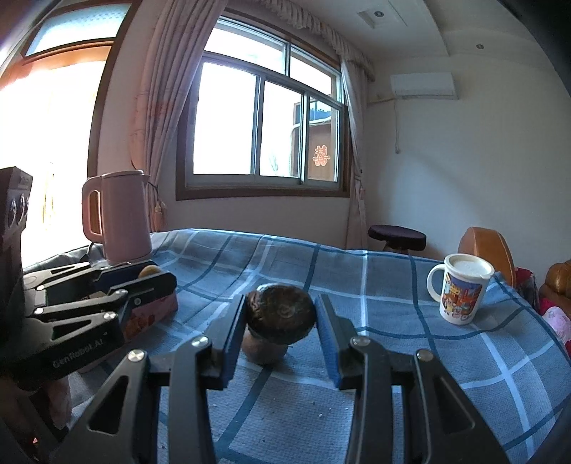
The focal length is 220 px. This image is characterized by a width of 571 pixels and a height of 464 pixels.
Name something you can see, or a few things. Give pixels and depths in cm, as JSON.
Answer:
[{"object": "brown fruit", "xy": [264, 348], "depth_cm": 19.8}, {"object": "dark wrinkled fruit", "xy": [282, 314], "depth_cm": 10.7}, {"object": "white printed mug", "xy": [460, 293], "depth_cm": 24.1}]

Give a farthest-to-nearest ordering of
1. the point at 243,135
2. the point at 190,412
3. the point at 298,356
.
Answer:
the point at 243,135, the point at 298,356, the point at 190,412

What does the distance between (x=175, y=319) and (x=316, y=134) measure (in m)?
2.22

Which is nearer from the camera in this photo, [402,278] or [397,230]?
[402,278]

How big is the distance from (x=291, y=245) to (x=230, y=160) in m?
1.24

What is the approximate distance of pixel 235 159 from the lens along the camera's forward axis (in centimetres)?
149.6

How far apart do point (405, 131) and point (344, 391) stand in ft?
8.83

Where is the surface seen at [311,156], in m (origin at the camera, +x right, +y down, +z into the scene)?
(0.326, -0.878, 2.053)

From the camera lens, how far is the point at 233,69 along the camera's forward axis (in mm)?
1235

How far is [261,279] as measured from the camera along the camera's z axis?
403 mm

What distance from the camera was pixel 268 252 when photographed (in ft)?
1.52

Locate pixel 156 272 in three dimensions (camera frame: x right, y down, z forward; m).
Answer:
(-0.093, 0.022, 0.148)

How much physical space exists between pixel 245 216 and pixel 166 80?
1082mm

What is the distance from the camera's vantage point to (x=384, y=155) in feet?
7.35

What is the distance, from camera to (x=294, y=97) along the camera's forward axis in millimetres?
1701

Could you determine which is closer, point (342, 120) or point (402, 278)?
point (402, 278)

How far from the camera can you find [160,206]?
1033 millimetres

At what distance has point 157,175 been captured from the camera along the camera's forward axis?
981 millimetres
